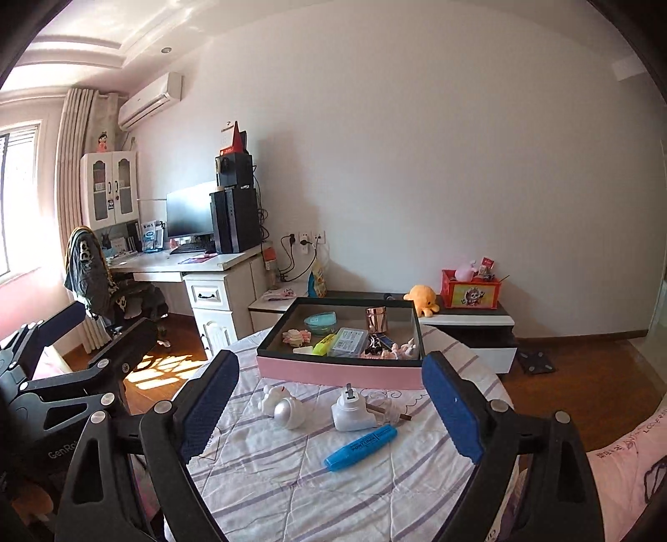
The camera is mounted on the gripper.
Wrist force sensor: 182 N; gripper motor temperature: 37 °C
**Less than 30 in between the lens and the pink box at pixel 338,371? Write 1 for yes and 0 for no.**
1

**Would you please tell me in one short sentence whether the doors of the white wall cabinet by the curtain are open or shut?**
The cabinet doors are shut.

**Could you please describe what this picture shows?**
A robot's grippers reach toward a cloth-covered surface holding an open box of small items, some white devices and a blue object, in a room with a desk, a computer and an air conditioner.

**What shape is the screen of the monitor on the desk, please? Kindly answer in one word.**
Rectangular

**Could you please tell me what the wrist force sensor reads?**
It reads 182 N.

